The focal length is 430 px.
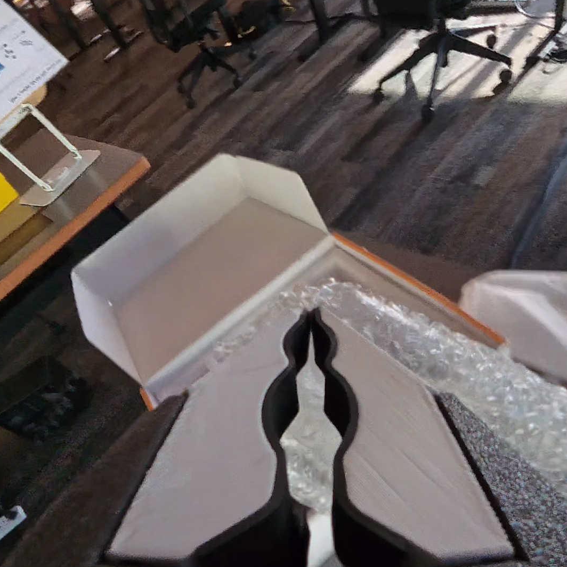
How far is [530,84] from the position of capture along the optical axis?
2034 millimetres

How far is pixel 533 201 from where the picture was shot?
1.56m

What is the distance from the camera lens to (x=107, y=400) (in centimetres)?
173.0

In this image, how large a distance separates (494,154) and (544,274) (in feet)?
5.03

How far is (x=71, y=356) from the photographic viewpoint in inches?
79.20

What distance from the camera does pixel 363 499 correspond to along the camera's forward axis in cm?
6.6

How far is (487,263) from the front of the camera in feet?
4.76

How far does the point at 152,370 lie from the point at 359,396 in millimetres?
527

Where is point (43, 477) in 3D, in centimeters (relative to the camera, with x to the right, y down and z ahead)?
(-89.0, 73.8, 158.5)

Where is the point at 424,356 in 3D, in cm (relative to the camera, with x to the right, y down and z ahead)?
(7.1, 3.8, 20.5)

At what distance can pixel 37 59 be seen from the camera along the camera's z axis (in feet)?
3.66

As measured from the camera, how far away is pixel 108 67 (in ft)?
16.47

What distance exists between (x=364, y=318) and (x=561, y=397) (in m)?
0.16

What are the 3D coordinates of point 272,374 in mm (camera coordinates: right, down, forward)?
(-2, 22, 99)

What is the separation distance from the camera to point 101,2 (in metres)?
5.15
